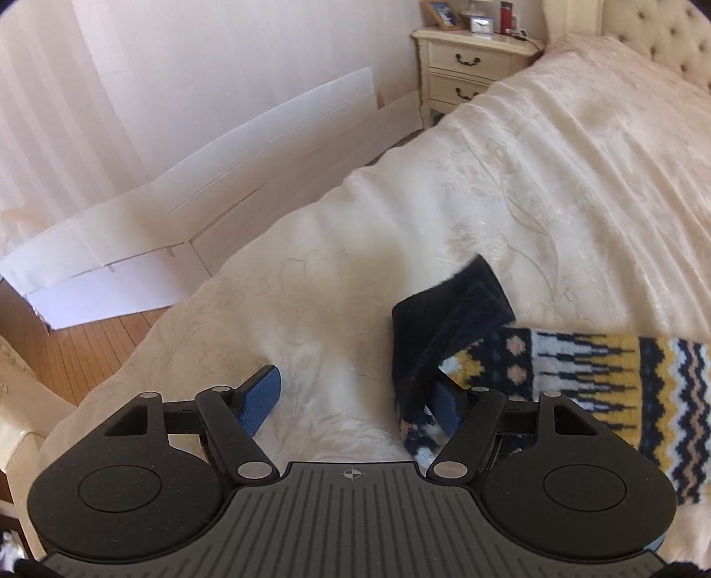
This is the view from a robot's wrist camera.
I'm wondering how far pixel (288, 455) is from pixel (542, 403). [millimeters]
109mm
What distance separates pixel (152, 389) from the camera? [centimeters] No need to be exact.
16cm
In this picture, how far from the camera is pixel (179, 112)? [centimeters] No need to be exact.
69cm
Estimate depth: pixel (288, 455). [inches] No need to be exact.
5in
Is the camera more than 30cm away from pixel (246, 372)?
no
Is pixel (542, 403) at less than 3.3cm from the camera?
no
